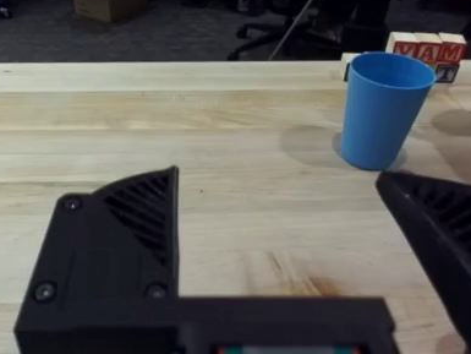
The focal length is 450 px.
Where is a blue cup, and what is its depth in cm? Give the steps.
Position in the image: (371, 129)
Opposite edges: (347, 162), (401, 55)
Span in the image = √((401 − 347)² + (162 − 55)²) = 120 px
Real span ≈ 12.0 cm
Distance from the camera = focal length × real span ÷ span in the image = 450 × 12.0 ÷ 120 = 45.0 cm
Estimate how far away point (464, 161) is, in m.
0.474
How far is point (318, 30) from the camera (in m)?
2.300
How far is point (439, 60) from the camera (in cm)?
59.8
